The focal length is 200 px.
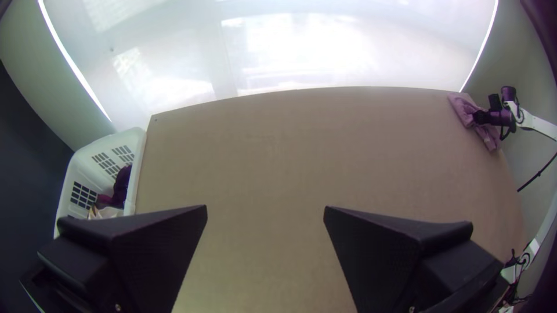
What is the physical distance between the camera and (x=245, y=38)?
561 mm

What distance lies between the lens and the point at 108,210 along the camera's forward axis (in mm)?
396

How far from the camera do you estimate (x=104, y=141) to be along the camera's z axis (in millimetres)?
479

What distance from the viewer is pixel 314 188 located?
14.00 inches

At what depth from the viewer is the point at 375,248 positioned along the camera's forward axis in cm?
6.0

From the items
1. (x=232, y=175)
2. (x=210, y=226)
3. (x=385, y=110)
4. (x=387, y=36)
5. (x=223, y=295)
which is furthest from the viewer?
(x=387, y=36)

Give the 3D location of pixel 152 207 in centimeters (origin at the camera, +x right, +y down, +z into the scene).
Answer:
(-23.3, 9.7, 36.1)

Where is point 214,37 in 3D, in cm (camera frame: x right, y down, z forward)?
(-15.9, -39.5, 54.1)

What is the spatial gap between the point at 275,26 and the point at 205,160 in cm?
46.9

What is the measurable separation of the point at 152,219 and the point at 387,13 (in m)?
0.808

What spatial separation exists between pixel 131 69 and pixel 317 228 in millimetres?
773

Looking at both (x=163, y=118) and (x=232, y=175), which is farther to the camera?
(x=163, y=118)

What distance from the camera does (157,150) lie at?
0.436 metres

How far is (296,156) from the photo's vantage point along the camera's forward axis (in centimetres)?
39.4

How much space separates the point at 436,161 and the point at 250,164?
445 millimetres

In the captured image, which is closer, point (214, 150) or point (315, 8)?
point (214, 150)

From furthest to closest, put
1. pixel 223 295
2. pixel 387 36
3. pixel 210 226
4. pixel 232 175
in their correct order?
pixel 387 36
pixel 232 175
pixel 210 226
pixel 223 295

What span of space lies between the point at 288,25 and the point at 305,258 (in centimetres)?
63.5

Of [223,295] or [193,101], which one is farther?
[193,101]

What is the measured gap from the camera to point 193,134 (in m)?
0.448

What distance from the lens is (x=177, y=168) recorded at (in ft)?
1.324

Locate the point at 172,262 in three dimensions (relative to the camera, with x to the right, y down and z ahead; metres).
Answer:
(-0.038, 0.042, 0.068)

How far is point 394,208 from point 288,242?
21.2 centimetres
